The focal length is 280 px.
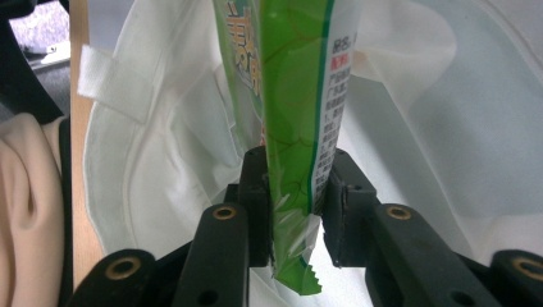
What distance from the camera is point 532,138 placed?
5.55 inches

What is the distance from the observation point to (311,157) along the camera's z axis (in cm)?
6.9

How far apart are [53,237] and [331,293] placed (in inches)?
10.46

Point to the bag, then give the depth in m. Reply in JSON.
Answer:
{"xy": [159, 159], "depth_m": 0.168}

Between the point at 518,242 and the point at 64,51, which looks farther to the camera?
the point at 64,51

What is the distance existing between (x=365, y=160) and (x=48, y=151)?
0.355 m

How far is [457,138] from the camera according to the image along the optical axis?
0.576 feet

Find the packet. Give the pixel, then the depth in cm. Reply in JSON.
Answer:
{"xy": [295, 96], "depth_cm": 5.7}

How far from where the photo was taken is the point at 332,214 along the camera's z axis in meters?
0.082

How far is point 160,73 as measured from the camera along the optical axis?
0.545 ft

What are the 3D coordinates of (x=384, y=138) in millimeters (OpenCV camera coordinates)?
(90, -11, 220)

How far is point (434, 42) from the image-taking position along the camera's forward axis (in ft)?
0.557

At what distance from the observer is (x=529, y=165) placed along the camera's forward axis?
0.480 feet

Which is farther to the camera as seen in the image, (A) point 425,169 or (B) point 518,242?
(A) point 425,169

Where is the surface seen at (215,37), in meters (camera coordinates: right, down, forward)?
(-0.043, -0.090, 0.215)

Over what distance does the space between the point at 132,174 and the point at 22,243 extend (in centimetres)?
19.7

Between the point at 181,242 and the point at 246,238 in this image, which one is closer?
the point at 246,238

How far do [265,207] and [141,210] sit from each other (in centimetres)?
10.3

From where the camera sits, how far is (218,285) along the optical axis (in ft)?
0.159
